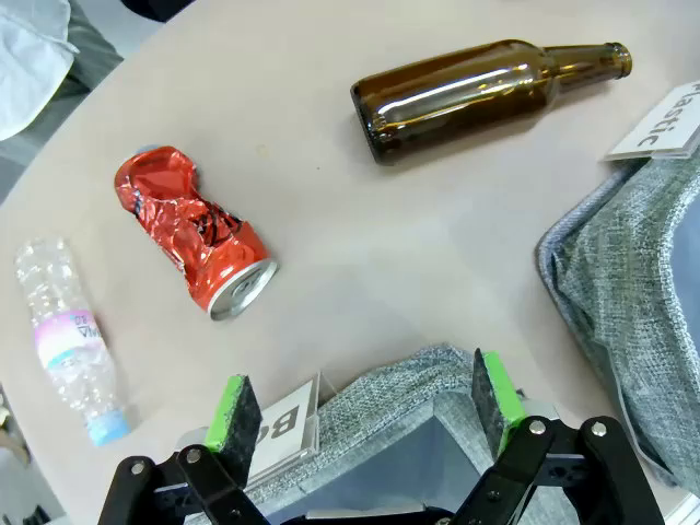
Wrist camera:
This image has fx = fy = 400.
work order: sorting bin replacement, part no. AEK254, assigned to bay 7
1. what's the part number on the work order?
the part number is AEK254.
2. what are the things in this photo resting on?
a pale, smooth table
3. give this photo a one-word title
recycling
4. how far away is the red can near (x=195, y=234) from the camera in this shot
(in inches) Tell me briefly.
Its depth is about 8.7 inches.
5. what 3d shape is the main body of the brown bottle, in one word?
cylinder
